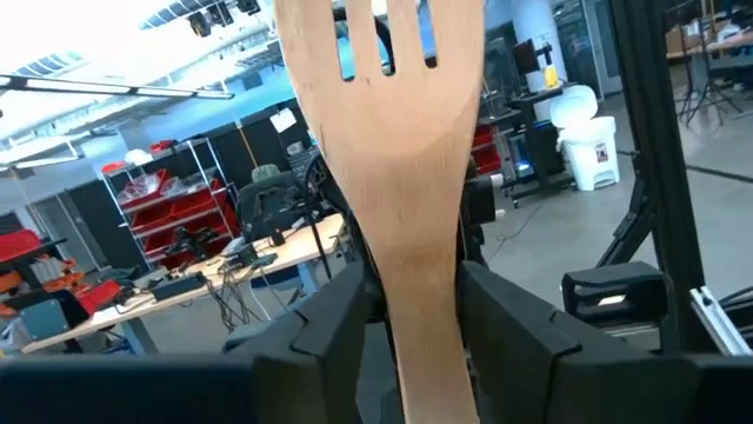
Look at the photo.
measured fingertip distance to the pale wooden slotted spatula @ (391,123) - 45mm.
